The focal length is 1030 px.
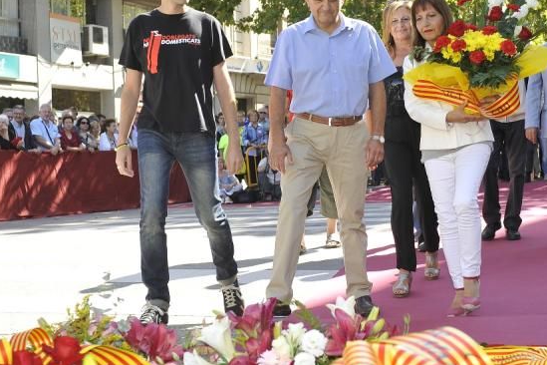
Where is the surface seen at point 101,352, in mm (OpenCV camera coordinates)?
(-382, 377, 2349)

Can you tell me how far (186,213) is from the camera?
18407mm

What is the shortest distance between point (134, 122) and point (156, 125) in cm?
39

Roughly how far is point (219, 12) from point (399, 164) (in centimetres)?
2341

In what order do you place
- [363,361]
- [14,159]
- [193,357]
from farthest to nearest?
[14,159] > [193,357] > [363,361]

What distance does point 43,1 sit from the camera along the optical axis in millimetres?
30152

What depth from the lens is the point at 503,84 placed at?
6.25 m

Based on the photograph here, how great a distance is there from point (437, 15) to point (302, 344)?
449cm

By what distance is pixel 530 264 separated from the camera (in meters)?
8.18

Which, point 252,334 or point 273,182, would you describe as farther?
point 273,182

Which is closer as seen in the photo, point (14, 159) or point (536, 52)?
point (536, 52)

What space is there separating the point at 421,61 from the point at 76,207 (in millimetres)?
14558

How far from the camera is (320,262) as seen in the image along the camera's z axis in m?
9.15

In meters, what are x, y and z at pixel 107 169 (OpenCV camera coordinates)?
(-3.40, -0.28, 21.49)

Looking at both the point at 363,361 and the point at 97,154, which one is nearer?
the point at 363,361

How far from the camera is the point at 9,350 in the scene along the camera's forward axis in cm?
225

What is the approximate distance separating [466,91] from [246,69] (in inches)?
1538

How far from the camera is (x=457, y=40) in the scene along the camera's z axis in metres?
6.27

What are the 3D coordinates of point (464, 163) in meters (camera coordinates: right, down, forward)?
(1.18, -0.12, 6.31)

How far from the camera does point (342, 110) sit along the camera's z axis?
20.2ft

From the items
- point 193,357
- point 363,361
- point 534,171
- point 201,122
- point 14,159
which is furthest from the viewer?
point 534,171

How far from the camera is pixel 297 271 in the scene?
28.2 ft

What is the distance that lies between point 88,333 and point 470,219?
3501 mm
